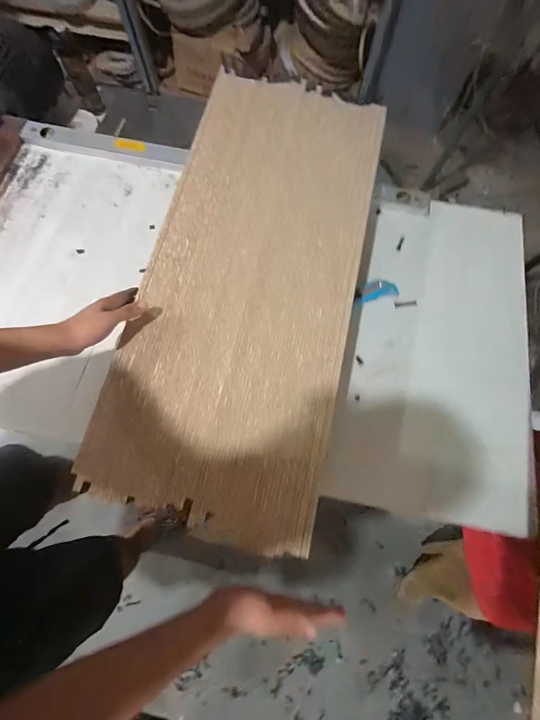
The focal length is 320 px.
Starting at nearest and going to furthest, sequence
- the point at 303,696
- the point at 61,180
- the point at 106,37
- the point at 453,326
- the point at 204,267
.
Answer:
the point at 204,267 → the point at 453,326 → the point at 61,180 → the point at 303,696 → the point at 106,37

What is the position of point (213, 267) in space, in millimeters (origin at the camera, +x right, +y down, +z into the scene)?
(-103, -170, 582)

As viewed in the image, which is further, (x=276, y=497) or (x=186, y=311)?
(x=186, y=311)

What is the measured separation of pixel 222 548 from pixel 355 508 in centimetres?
57.5

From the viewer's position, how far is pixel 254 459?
498mm

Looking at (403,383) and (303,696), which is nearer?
(403,383)

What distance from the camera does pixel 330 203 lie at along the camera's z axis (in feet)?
2.040

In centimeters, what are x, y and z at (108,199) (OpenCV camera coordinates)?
(-37.7, -37.4, 73.9)

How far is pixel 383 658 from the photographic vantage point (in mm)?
1117

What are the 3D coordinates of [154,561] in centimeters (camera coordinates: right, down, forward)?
(-44.0, 77.1, 121.3)

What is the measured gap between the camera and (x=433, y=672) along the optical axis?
1.105 m

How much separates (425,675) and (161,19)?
10.292 feet

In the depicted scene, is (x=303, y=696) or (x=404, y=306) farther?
(x=303, y=696)

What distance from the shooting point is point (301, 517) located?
1.593ft

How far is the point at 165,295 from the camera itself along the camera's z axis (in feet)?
1.858

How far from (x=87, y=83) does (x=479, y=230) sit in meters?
1.355

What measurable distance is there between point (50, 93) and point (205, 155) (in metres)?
0.985

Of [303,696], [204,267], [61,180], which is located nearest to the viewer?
[204,267]

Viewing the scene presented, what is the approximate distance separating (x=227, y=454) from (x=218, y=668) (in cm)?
111.9

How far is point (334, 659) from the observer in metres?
1.123

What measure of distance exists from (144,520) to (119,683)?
95.9 centimetres

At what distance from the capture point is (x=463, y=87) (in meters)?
1.547

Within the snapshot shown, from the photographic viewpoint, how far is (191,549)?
124.4cm
